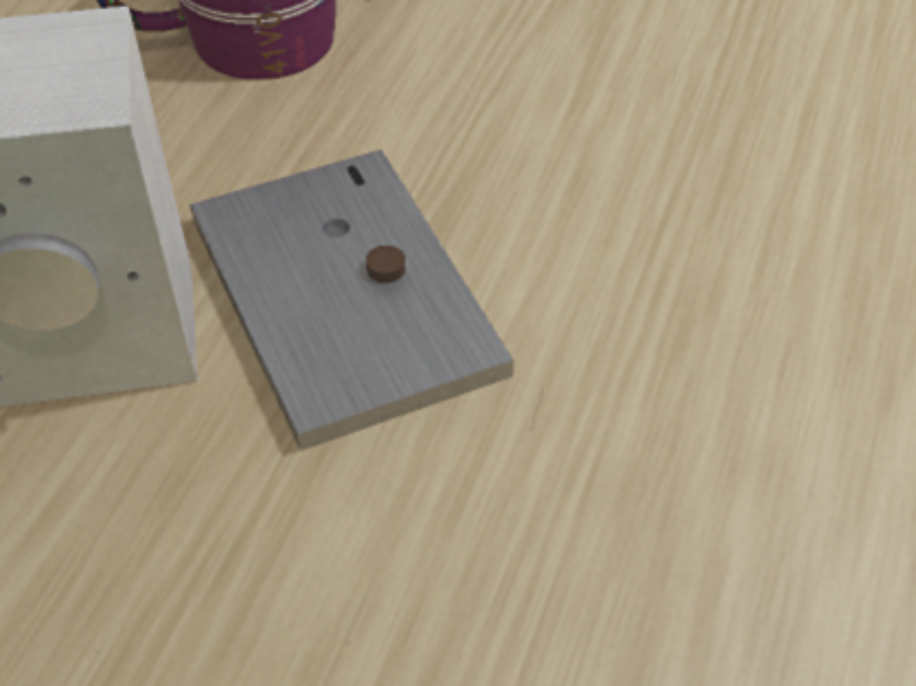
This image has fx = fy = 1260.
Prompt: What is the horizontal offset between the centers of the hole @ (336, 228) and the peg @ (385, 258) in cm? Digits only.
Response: 3.6

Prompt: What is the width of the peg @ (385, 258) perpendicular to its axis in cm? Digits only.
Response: 1.8

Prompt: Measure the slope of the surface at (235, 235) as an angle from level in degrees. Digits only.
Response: 0

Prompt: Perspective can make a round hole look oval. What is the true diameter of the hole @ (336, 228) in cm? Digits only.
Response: 1.3

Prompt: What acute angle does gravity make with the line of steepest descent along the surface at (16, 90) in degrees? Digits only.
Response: 90

